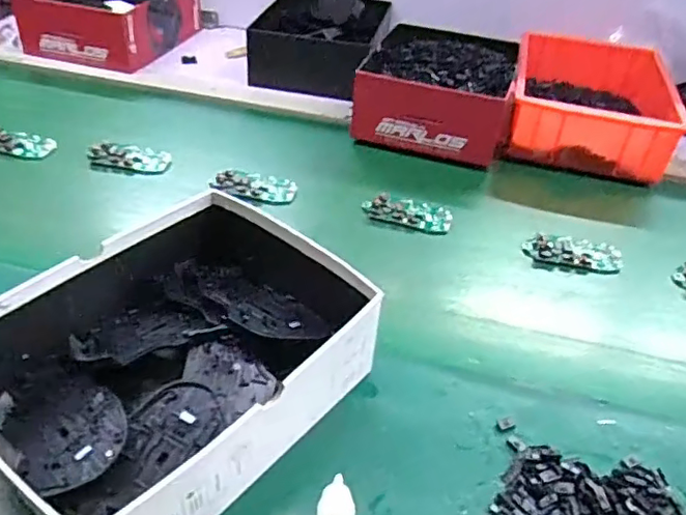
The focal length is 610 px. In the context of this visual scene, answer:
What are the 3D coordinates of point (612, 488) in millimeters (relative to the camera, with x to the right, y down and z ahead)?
(186, 159, 417)

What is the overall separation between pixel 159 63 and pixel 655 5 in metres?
0.793

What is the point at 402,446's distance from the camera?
0.445m

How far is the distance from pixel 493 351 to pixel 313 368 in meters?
0.195

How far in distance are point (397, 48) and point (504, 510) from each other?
2.144 ft

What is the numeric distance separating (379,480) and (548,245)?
13.05 inches

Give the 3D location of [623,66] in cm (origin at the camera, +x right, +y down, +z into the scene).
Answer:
(41.7, -28.3, 89.5)

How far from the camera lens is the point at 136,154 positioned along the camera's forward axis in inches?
28.68

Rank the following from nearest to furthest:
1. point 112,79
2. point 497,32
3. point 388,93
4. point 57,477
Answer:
point 57,477, point 388,93, point 112,79, point 497,32

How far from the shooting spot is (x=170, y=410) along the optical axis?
41.5 cm

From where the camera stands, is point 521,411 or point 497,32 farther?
point 497,32

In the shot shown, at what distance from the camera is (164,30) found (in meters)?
0.967

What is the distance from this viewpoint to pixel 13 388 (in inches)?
17.30

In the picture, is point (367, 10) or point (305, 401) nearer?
point (305, 401)

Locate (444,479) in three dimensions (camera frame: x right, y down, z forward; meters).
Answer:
(0.071, 0.156, 0.429)

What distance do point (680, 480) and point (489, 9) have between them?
3.379ft

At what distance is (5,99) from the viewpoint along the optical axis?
0.809 meters

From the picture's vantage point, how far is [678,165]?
0.804 metres

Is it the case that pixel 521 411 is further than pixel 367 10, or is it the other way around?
pixel 367 10

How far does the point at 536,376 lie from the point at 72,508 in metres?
0.352

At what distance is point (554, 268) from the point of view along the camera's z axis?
0.630 meters

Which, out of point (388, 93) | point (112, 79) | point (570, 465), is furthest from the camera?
point (112, 79)

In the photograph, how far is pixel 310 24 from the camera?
38.74 inches
